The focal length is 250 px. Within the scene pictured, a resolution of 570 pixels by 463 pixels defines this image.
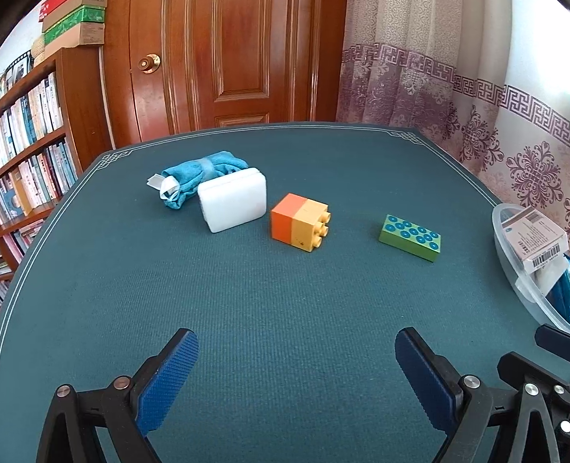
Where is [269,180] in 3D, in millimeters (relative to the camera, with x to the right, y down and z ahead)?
(-20, -64, 303)

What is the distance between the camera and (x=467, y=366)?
0.400ft

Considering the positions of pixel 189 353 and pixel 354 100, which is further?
pixel 354 100

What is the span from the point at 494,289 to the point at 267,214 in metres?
0.248

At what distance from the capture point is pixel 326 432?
10.3 centimetres

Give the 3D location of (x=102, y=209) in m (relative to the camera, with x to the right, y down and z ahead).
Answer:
(-0.253, -0.039, 0.270)

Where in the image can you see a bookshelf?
(21, 154)

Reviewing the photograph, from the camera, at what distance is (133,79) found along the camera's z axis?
1.988 ft

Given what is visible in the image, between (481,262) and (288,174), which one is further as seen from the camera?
(288,174)

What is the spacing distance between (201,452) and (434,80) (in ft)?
2.378

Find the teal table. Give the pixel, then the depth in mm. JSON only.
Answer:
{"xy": [256, 318], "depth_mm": 162}

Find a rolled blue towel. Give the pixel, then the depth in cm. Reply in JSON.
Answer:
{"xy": [201, 175], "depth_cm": 25.3}

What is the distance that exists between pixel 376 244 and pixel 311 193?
100 mm

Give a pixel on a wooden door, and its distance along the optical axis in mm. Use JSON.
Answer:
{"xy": [232, 55], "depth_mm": 649}

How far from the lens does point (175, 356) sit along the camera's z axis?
0.083 metres

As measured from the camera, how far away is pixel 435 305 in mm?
166

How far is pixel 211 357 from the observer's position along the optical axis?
0.455 ft

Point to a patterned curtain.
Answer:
[495, 111]

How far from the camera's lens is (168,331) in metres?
0.151

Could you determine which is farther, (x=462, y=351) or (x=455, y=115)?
(x=455, y=115)

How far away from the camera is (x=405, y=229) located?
0.214m

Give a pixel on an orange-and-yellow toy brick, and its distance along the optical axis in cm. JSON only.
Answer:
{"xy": [300, 228], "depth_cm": 19.8}

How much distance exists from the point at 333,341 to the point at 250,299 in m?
0.067
